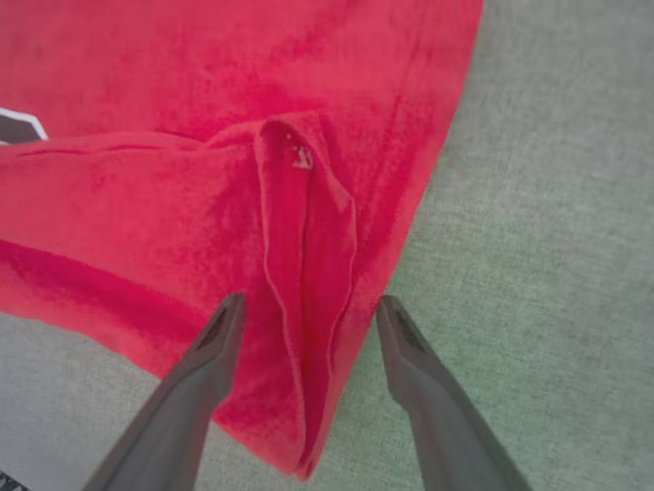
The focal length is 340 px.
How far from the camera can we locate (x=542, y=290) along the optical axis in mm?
107

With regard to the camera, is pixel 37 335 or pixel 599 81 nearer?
pixel 599 81

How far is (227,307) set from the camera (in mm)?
94

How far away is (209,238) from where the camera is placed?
11.1 cm

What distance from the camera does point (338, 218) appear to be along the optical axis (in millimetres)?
105

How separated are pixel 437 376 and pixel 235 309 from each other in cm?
5.4

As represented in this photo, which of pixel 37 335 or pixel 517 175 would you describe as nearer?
pixel 517 175

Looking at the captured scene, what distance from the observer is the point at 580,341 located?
0.11 metres

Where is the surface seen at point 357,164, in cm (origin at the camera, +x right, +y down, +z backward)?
(1.0, -2.6, -10.7)

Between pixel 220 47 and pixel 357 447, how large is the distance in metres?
0.15

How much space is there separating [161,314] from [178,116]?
0.07m

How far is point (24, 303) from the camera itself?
4.87 inches

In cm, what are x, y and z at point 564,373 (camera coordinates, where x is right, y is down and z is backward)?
(7.3, 3.9, -10.7)

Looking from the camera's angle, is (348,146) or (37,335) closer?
(348,146)

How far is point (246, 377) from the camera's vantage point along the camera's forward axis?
0.11 meters

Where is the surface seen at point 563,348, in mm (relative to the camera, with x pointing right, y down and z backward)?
(73, 32, -107)

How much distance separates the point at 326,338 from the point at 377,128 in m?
0.07

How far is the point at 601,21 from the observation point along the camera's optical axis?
0.11 meters

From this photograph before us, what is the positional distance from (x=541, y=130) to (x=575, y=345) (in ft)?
0.22

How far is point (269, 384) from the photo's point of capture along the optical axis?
112 mm
